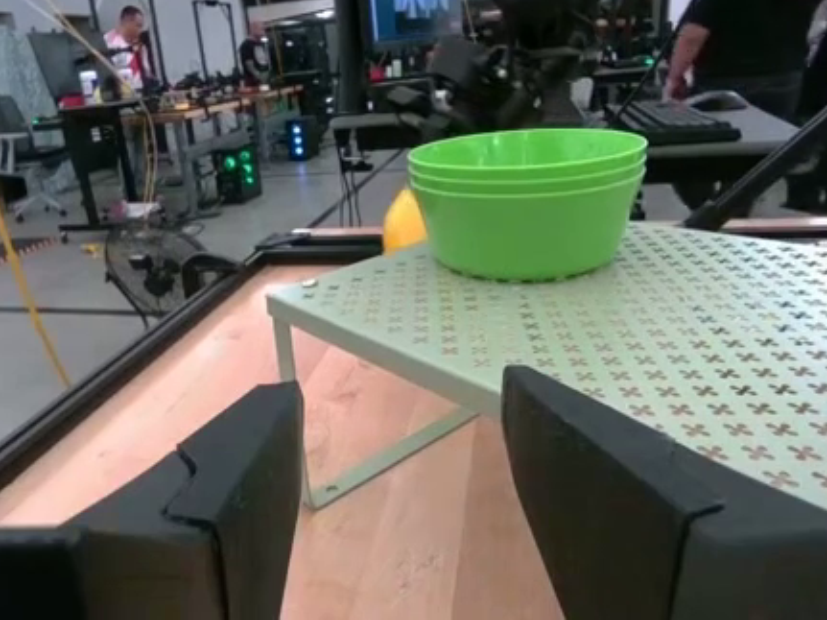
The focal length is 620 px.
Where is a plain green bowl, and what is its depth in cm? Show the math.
Location: (501, 237)
Edges: (429, 236), (624, 226)
Apparent span = √((624 − 429)² + (236 − 226)²) = 195 px
Physical span ≈ 9.3 cm
Distance = focal length × physical span / apparent span = 620 × 9.3 / 195 = 29.6 cm
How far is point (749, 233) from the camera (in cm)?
65.9
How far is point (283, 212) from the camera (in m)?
4.424
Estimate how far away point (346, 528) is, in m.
0.340
